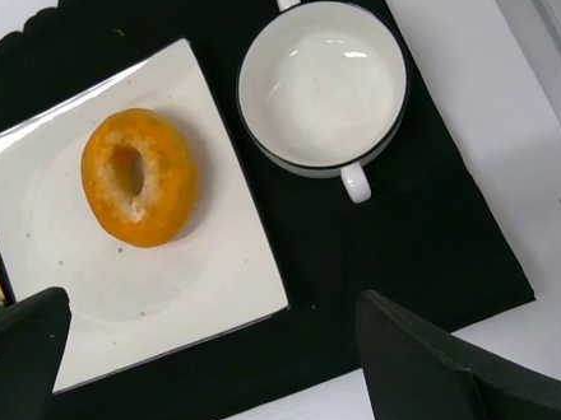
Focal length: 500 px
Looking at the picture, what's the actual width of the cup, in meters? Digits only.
0.106

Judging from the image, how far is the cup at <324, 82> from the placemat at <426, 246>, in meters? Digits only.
0.132

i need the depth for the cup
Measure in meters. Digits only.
0.344

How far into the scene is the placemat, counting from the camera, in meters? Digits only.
0.336

